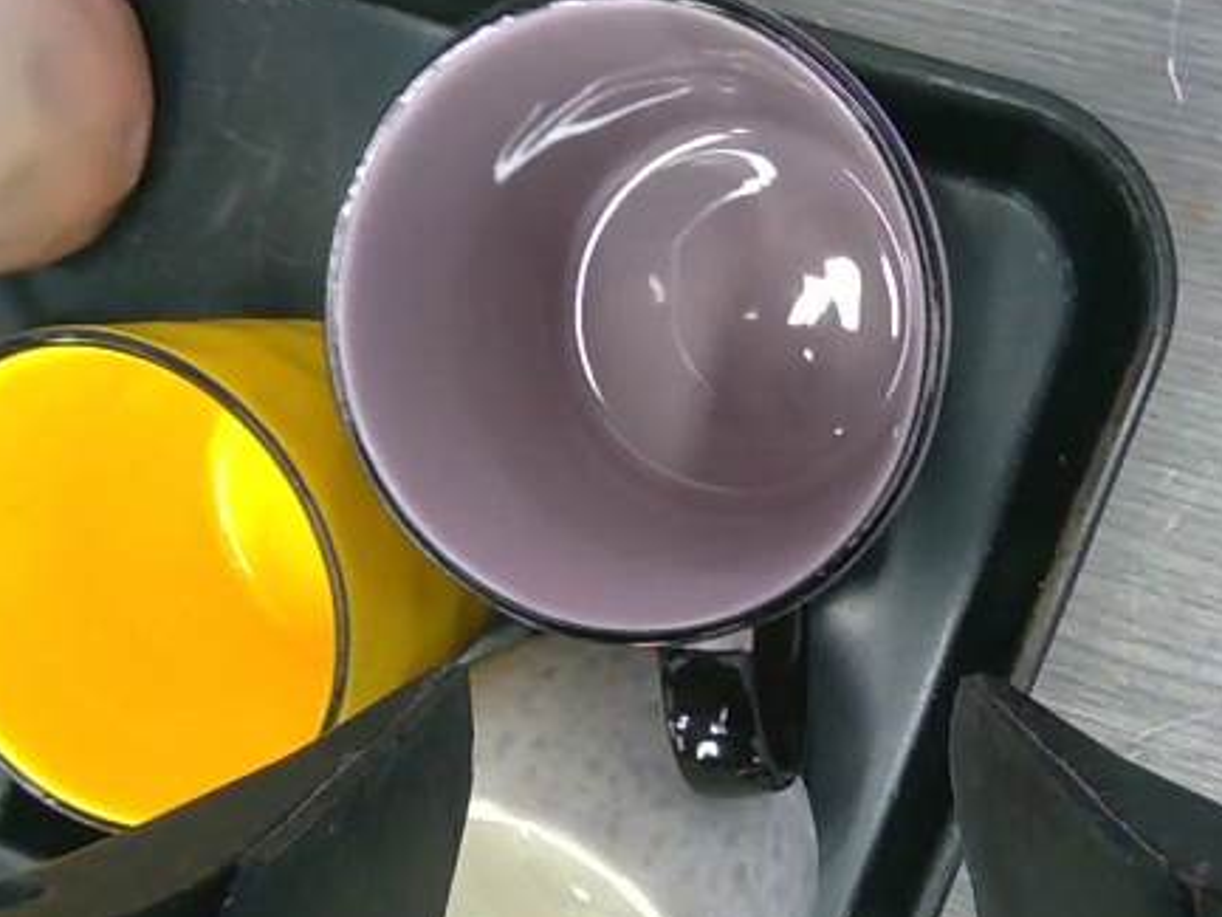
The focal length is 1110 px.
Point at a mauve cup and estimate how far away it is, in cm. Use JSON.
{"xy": [636, 297], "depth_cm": 22.2}
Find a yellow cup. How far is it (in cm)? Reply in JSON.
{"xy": [165, 579], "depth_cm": 21.7}
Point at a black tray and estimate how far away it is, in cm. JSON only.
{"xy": [292, 7], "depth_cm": 23.7}
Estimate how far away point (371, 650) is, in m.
0.18
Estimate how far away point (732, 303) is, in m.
0.23
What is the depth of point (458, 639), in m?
0.21
